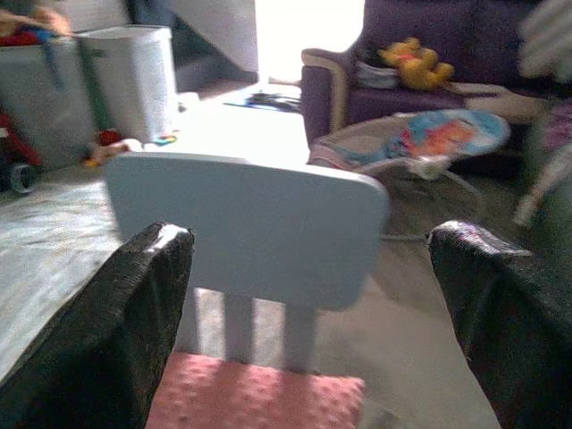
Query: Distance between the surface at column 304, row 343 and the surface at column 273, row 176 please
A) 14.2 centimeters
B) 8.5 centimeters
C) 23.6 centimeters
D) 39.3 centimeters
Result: C)
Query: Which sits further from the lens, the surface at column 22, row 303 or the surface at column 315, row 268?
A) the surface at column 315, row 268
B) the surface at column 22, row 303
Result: B)
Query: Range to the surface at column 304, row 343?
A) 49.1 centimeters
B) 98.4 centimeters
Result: A)
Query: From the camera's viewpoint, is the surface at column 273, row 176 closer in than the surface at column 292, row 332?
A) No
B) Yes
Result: B)
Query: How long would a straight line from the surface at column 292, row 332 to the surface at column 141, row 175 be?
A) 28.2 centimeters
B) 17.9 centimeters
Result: A)
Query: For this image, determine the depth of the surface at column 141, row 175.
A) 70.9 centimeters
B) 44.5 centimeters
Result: B)
